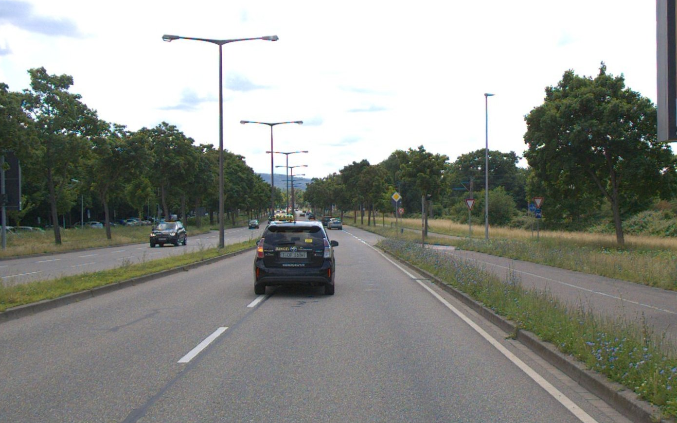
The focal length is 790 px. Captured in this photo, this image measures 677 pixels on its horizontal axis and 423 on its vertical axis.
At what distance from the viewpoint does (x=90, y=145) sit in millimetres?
51850

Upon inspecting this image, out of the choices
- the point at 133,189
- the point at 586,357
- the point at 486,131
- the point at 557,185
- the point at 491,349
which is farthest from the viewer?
the point at 133,189

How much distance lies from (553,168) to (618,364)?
44.1 metres

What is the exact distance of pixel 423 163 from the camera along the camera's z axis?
7009cm

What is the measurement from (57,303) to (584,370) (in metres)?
9.80

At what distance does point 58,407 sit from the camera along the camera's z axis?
22.0 feet

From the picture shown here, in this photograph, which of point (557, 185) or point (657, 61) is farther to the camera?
point (557, 185)

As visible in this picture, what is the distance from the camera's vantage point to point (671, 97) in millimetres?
12582

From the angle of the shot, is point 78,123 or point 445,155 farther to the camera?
point 445,155

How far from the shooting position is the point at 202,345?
997 centimetres

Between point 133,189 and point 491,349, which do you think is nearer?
point 491,349

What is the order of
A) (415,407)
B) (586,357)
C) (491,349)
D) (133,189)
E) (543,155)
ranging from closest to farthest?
1. (415,407)
2. (586,357)
3. (491,349)
4. (543,155)
5. (133,189)

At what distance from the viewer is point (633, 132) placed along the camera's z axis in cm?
4756

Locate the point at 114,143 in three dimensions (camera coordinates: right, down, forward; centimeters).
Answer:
(-1585, -458, 5653)

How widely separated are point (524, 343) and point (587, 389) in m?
2.72

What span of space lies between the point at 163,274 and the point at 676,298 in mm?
13934

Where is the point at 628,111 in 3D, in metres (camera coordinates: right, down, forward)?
(18.11, -6.00, 48.47)

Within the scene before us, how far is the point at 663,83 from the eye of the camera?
12838mm

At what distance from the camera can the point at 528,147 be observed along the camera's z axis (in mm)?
49435

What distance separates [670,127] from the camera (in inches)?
494

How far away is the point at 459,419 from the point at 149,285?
1464 centimetres

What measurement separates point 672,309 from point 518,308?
2698 millimetres

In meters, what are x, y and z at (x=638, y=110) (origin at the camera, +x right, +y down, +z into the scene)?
(18.53, -5.94, 47.73)
